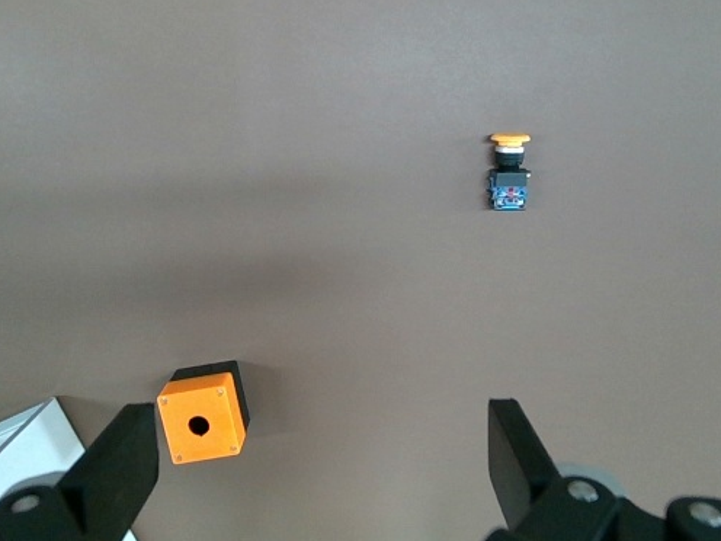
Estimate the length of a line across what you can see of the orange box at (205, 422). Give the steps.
Actual size ≈ 9.7 cm
Edges: (196, 366), (211, 458)
Size in pixels = sqrt((211 - 196)^2 + (458 - 366)^2) = 93 px
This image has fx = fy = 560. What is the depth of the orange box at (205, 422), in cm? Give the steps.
Distance = focal length * actual size / size in pixels = 560 * 9.7 / 93 = 58.4 cm
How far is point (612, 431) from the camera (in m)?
0.643
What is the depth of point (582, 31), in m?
0.569
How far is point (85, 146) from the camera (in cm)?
58.7
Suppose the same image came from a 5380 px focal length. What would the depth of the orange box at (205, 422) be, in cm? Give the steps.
Distance = focal length * actual size / size in pixels = 5380 * 9.7 / 93 = 561.1 cm
